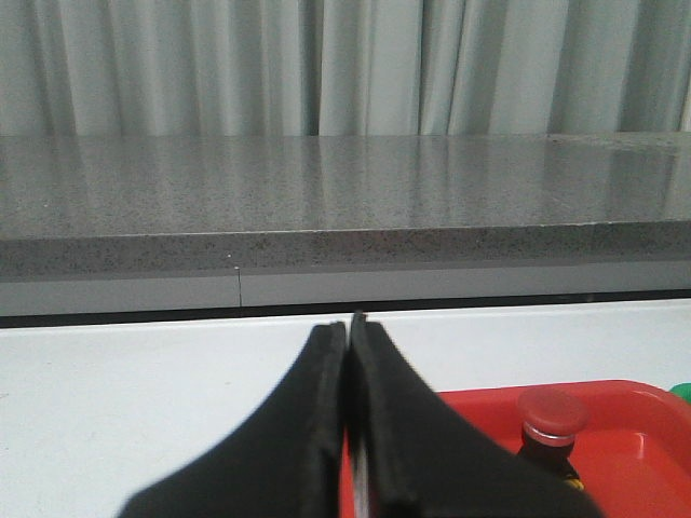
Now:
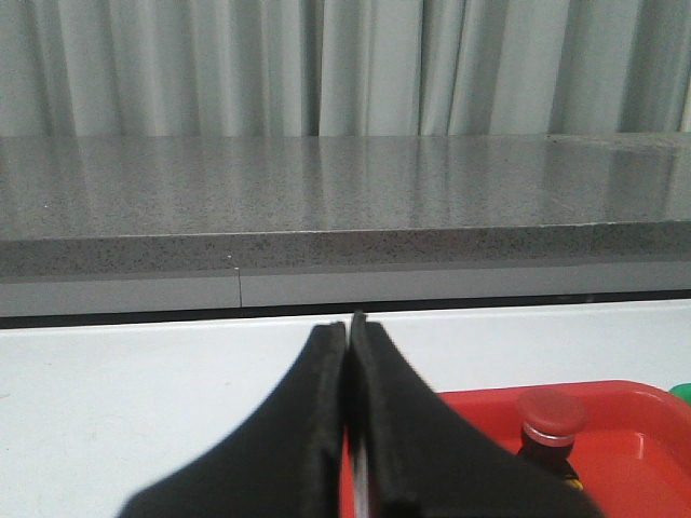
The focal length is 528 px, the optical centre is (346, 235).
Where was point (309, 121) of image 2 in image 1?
[309, 121]
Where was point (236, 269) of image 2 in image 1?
[237, 268]
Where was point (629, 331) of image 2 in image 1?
[630, 331]
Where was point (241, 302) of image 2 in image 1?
[241, 302]
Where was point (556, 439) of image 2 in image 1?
[557, 439]
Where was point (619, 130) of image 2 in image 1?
[618, 129]
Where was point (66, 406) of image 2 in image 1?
[65, 405]
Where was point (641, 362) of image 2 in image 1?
[642, 361]
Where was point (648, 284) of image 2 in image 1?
[648, 284]
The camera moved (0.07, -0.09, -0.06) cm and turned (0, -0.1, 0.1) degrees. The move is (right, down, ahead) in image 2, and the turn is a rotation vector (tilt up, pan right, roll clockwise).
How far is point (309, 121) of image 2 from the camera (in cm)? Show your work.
Same point in image 1: (309, 121)
Lens distortion: small
Corrected for the turn = (309, 121) rotated by (0, 0.1, -0.1) degrees = (310, 121)
Parallax in x = 310 − 309 = 1 px, too small to triangulate
Depth by eye ≈ 104.7 cm
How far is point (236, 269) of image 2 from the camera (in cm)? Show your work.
Same point in image 1: (237, 268)
Lens distortion: small
Corrected for the turn = (237, 268) rotated by (0, 0.1, -0.1) degrees = (238, 268)
Parallax in x = 238 − 236 = 2 px, too small to triangulate
Depth by eye ≈ 55.4 cm
